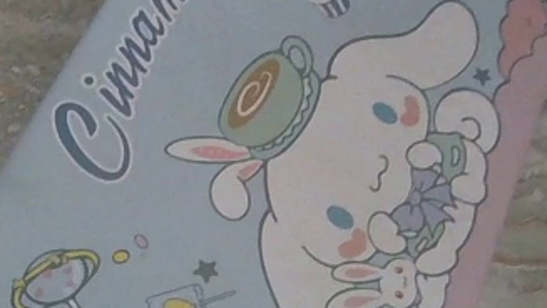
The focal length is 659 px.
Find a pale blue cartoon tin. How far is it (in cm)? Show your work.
Location: (261, 210)
Edge pixels: (69, 60), (485, 272)
Apparent span = sqrt((485 - 69)^2 + (272 - 60)^2) = 467 px
Actual span ≈ 12.7 cm
Depth = focal length * actual span / apparent span = 659 * 12.7 / 467 = 17.9 cm
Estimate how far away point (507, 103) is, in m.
0.198
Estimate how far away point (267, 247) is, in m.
0.170
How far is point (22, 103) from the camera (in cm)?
24.1
